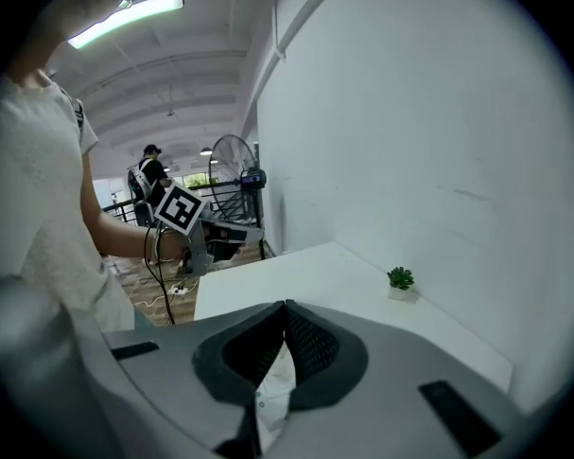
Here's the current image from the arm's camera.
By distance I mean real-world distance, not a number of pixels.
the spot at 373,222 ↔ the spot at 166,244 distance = 23 inches
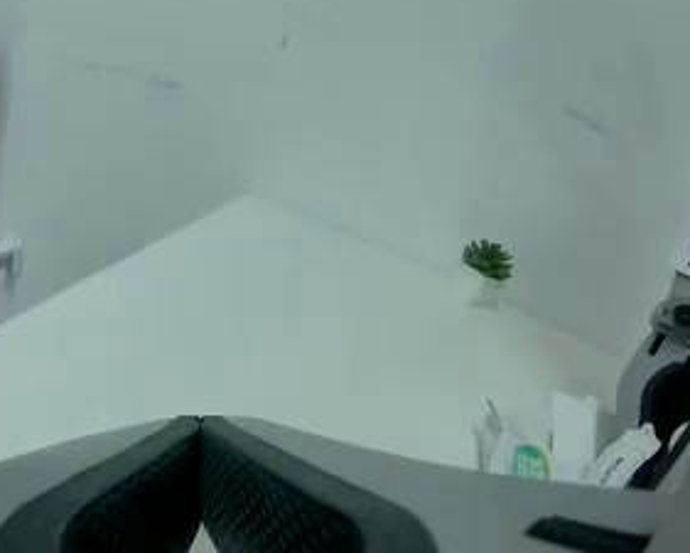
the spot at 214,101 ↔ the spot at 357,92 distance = 9 inches
